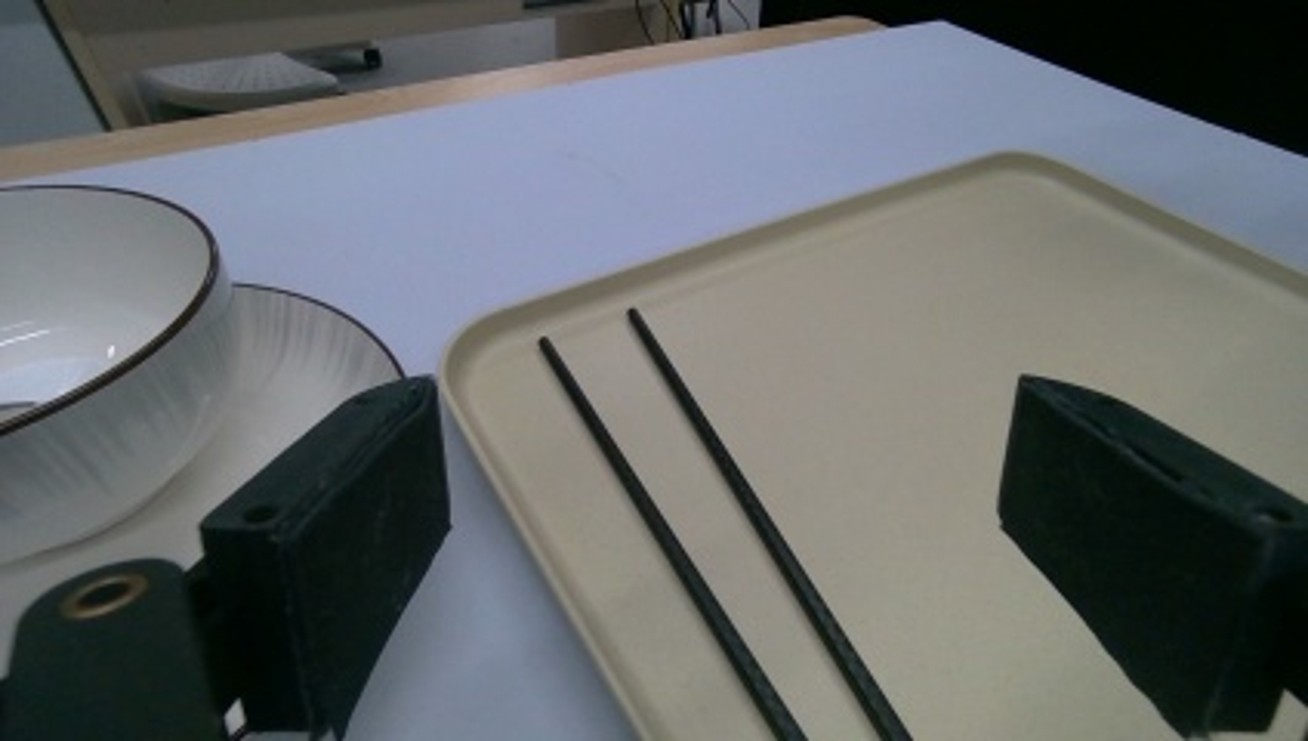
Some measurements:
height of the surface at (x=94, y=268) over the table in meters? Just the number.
0.050
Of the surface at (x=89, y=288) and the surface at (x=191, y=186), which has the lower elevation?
surface at (x=191, y=186)
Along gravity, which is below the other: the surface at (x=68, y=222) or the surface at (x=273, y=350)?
surface at (x=273, y=350)
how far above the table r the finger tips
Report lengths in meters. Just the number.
0.095
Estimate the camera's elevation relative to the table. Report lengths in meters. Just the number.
0.177
